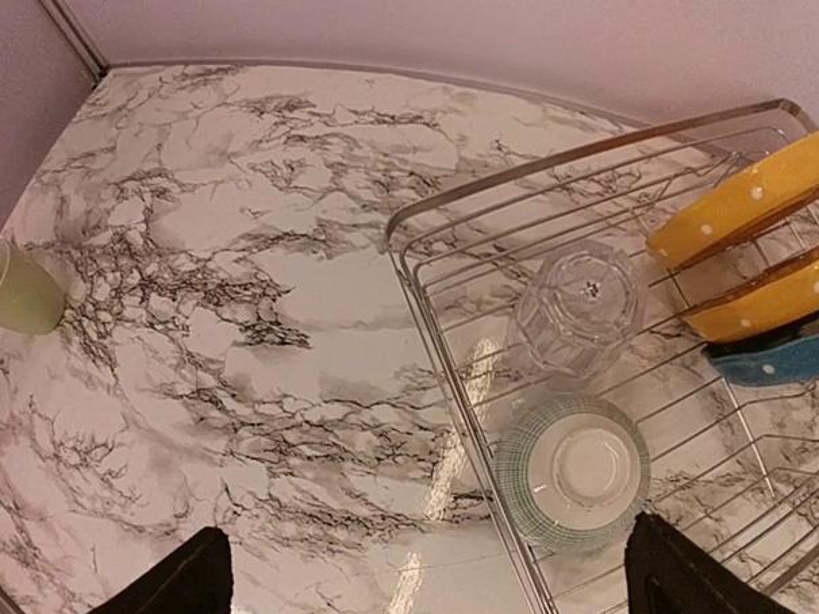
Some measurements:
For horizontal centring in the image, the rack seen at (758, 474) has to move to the left.
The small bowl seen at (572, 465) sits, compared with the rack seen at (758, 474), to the left in the photo.
